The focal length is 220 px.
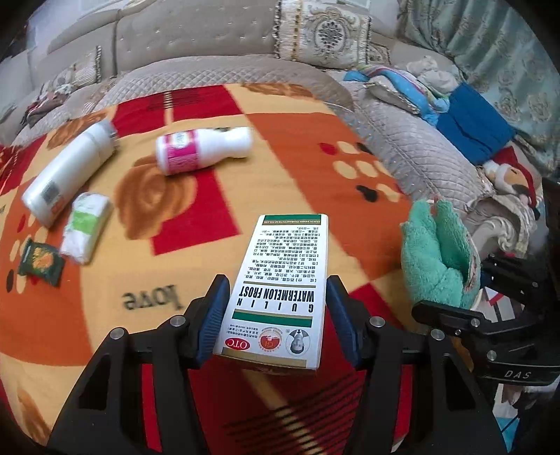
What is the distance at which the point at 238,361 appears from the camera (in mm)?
83

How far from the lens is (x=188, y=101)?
1.152ft

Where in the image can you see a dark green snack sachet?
(40,261)

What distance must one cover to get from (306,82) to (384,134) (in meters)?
0.461

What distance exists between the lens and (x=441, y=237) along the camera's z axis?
0.149 metres

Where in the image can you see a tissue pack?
(86,231)

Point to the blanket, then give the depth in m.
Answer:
(287, 154), 0.281 m

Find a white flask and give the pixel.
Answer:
[67, 172]

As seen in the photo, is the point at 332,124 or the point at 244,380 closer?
the point at 244,380

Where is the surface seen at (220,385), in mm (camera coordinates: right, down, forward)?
(-42, 117, 126)

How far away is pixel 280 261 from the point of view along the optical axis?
0.372 ft

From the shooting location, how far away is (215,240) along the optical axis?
19.5cm

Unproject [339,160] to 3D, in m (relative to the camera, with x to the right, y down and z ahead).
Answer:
(0.090, -0.099, 0.293)

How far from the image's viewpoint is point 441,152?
0.645 meters

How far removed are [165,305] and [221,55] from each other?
4.881ft

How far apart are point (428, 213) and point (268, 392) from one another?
7.98 inches

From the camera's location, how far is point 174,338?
2.44 inches

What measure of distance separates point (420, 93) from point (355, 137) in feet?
2.822

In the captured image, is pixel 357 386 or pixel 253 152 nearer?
pixel 357 386

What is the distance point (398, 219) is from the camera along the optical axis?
0.245 m

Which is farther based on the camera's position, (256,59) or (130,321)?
(256,59)

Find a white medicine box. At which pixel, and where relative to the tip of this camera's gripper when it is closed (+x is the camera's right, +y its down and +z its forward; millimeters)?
(280,291), offset (2, -5, -30)

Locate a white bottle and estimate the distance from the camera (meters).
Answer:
[203, 149], 0.216 meters
